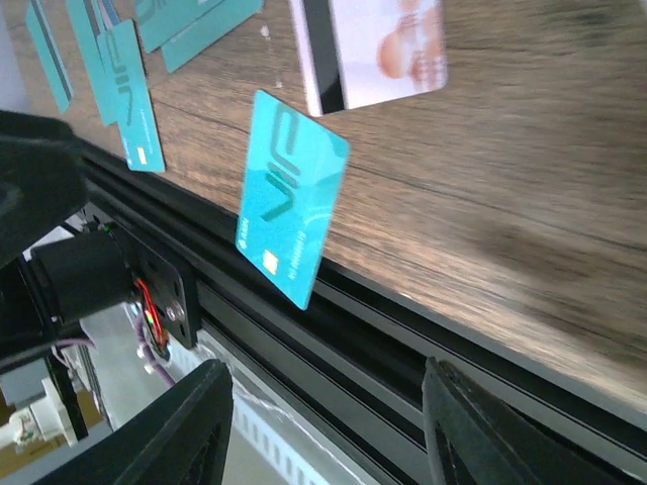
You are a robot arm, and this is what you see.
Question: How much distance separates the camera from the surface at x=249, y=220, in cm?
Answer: 19.6

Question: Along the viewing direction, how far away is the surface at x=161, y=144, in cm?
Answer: 24.0

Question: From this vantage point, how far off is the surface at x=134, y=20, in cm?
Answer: 21.7

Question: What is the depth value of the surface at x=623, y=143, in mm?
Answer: 84

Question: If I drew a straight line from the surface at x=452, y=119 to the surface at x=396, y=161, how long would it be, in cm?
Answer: 2.2

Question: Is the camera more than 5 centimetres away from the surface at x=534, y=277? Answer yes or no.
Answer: yes

